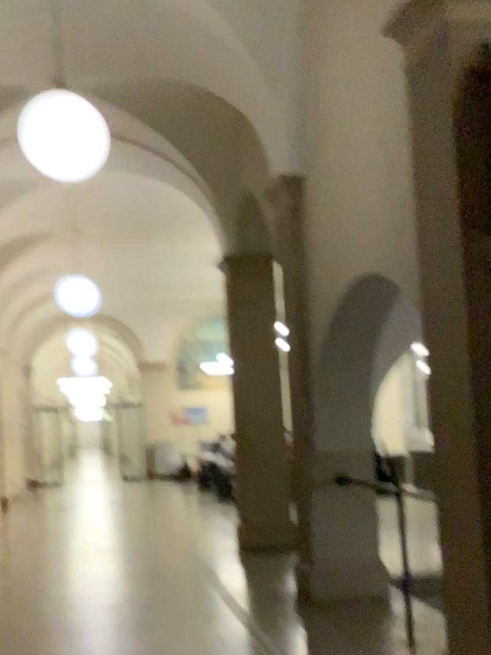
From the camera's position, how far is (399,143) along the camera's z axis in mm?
5066

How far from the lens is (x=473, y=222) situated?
14.6 feet

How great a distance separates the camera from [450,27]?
460 cm

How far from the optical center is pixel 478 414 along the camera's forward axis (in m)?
4.35

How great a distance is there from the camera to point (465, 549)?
4323 millimetres
